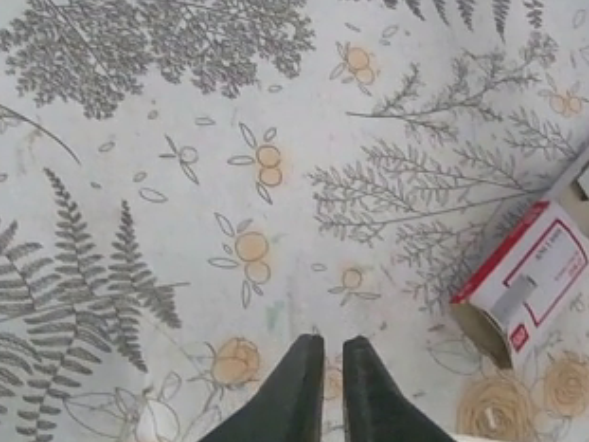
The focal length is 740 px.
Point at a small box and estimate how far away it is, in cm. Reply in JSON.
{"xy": [504, 308], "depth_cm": 29.9}
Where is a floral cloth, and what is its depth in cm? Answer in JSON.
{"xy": [135, 90], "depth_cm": 27.2}
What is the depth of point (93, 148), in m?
0.263
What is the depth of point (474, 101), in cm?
33.3
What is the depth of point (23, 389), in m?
0.243
